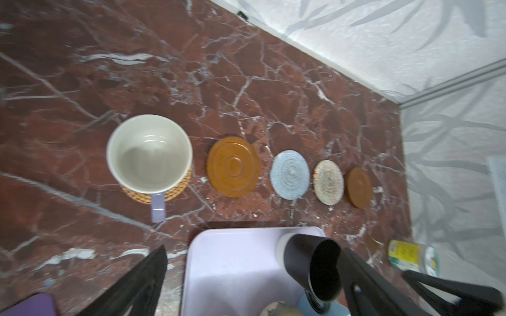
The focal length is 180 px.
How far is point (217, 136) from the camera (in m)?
0.346
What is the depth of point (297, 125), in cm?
44.5
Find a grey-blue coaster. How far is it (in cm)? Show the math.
Pixel: (290, 168)
Opposite edges: (289, 150), (290, 199)
Size in the image = √((290 - 289)² + (199 - 150)²) = 49 px
Real size ≈ 10.5 cm
Depth = focal length × real size / size in the image = 180 × 10.5 / 49 = 38.6 cm
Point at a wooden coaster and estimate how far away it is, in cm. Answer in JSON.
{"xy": [357, 181], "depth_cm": 50.4}
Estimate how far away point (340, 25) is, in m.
0.466
